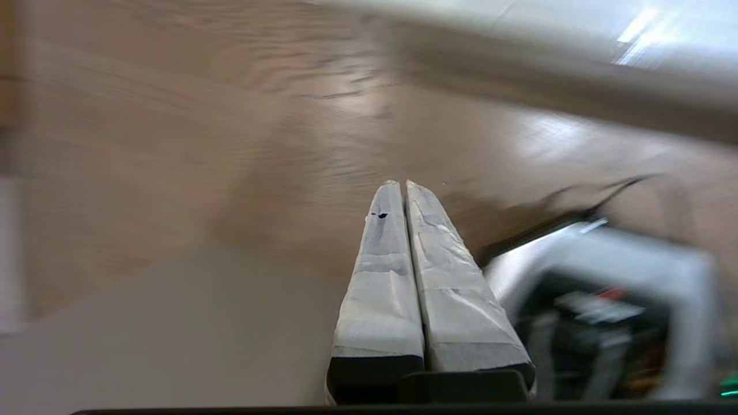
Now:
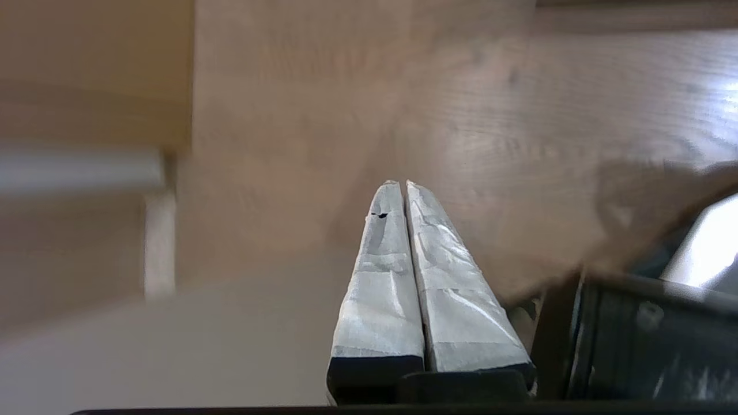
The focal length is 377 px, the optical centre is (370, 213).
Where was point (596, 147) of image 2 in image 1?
[444, 181]
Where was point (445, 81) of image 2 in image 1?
[326, 107]
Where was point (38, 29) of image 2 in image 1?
out of view
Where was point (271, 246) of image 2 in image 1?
[146, 242]
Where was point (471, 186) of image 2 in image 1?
[347, 202]
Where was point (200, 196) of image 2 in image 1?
[51, 184]
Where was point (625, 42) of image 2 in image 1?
[468, 104]
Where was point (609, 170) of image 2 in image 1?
[452, 200]
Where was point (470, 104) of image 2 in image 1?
[348, 132]
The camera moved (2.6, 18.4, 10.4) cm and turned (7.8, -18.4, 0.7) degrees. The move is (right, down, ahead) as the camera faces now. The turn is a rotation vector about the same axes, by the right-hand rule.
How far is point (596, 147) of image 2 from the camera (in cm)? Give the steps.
Same point in image 1: (444, 181)
Lens distortion: small
With the camera's turn undone = (444, 181) rotated by (-7.8, 18.4, -0.7) degrees = (583, 230)
Parallax in y = 230 - 147 = 83 px
Pixels from centre = 230 - 213 = 17 px
Depth = (focal length * move down - pixels from centre * move ahead) / parallax = (377 * 18.4 - 17 * 10.4) / 83 = (6936.8 - 176.8) / 83 = 6760 / 83 = 81.4 cm
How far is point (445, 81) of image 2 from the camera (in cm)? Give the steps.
Same point in image 1: (326, 107)
Lens distortion: small
With the camera's turn undone = (326, 107) rotated by (-7.8, 18.4, -0.7) degrees = (447, 160)
Parallax in y = 160 - 81 = 79 px
Pixels from centre = 160 - 213 = -53 px
Depth = (focal length * move down - pixels from centre * move ahead) / parallax = (377 * 18.4 - (-53) * 10.4) / 79 = (6936.8 - (-551.2)) / 79 = 7488 / 79 = 94.8 cm
